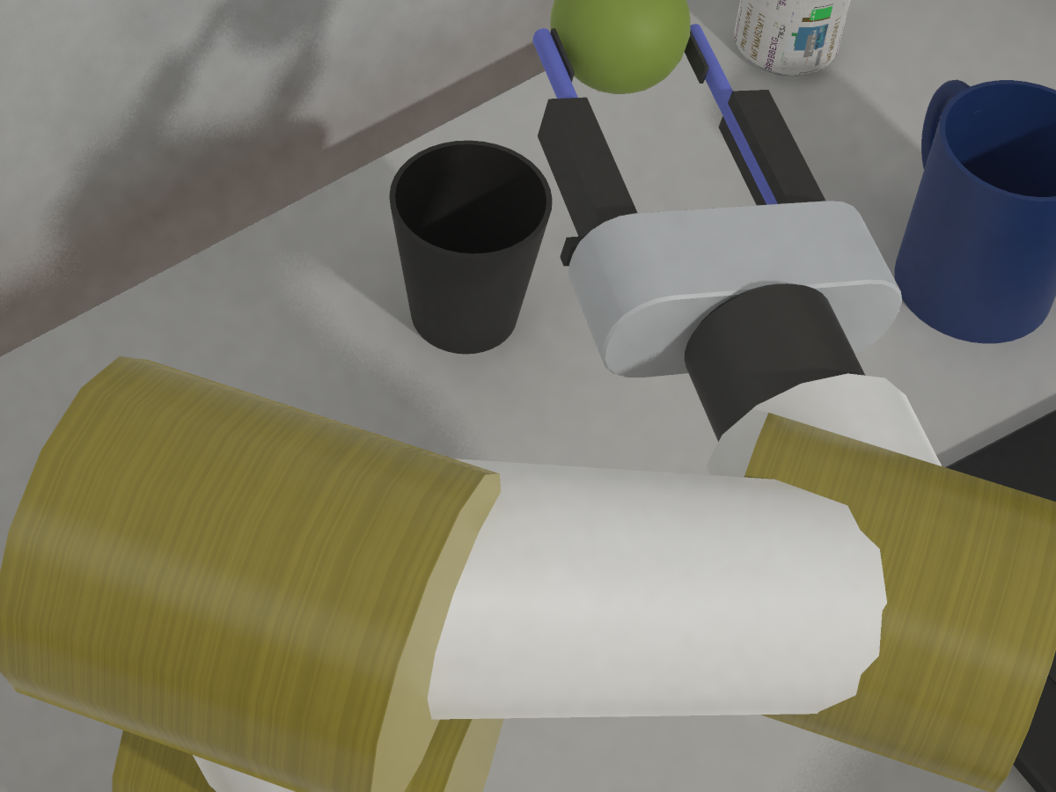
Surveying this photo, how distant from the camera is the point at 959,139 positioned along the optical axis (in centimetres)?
108.5

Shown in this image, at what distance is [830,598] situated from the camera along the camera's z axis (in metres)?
0.63

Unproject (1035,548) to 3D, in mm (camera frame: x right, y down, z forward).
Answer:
(168, 50, 650)

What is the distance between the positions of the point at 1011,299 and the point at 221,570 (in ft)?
2.14

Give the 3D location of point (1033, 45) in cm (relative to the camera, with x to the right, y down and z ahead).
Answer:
(32.2, -22.4, 125.4)

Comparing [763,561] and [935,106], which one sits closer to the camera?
[763,561]

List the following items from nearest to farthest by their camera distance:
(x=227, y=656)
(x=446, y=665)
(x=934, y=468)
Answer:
(x=227, y=656)
(x=446, y=665)
(x=934, y=468)

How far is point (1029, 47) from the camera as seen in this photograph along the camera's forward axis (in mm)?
1253

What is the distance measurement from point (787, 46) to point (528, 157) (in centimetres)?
17.7

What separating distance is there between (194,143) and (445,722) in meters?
0.55

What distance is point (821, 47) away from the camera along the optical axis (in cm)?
120.4

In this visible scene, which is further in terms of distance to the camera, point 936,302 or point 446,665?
point 936,302

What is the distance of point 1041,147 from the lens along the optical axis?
3.563 ft

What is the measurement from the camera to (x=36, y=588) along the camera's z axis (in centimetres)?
53.0

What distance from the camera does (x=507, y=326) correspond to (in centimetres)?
106.0

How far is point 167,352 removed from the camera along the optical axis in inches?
41.47

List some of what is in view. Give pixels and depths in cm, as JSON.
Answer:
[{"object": "cup", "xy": [468, 219], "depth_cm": 107.2}]

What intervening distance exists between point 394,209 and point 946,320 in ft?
1.04
